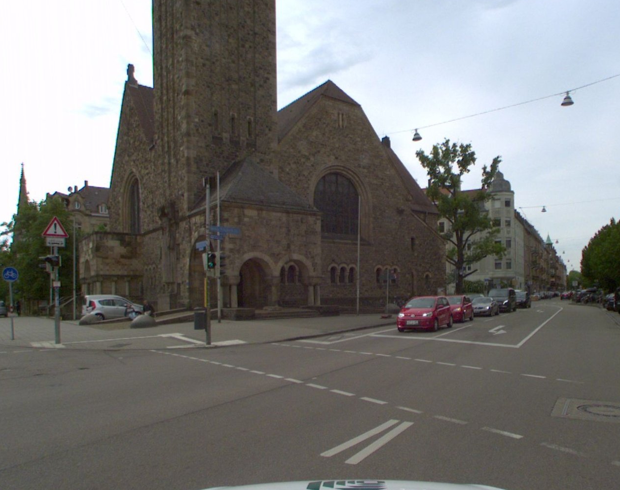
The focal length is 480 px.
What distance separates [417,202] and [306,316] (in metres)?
30.4

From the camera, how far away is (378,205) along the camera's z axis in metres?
45.0

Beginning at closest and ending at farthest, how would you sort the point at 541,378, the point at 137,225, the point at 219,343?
the point at 541,378, the point at 219,343, the point at 137,225

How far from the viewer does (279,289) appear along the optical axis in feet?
119

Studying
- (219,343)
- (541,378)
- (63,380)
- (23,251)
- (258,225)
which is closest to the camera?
(541,378)

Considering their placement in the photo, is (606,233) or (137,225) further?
(606,233)

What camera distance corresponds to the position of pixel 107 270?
39.3 meters

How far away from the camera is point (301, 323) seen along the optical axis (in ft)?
79.9

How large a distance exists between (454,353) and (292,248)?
1953cm

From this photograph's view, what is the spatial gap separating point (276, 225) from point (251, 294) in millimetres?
7240

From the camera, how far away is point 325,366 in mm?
10255

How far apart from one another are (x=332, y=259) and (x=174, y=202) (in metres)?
13.8

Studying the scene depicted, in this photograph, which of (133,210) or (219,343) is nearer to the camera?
(219,343)

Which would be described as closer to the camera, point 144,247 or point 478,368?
point 478,368

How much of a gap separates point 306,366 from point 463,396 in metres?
4.16

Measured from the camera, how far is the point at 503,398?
257 inches

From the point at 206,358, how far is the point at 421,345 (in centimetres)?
627

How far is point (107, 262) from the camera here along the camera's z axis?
39407 millimetres

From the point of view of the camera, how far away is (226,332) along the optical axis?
20.4 meters

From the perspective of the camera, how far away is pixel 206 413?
6084mm

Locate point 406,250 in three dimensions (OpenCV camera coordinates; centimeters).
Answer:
(957, 61, 4668)

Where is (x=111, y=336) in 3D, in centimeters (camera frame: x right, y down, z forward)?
(-829, 384, 2038)

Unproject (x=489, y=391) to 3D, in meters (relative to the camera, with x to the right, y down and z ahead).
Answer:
(2.78, 2.23, 7.05)
